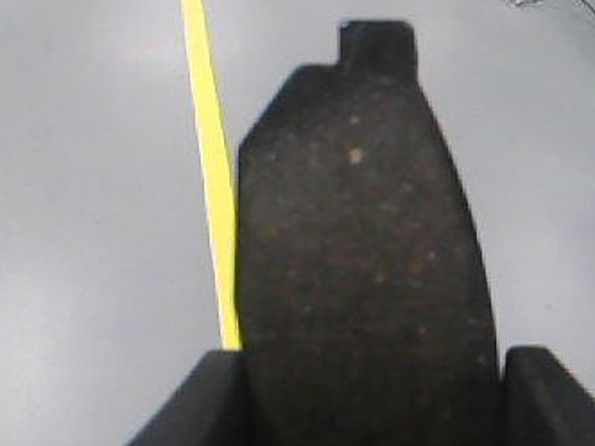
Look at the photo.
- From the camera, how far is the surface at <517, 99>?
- 214.4 centimetres
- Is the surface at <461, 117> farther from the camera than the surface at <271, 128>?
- yes
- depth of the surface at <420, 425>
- 11.8 centimetres
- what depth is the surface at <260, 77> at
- 220.0 centimetres
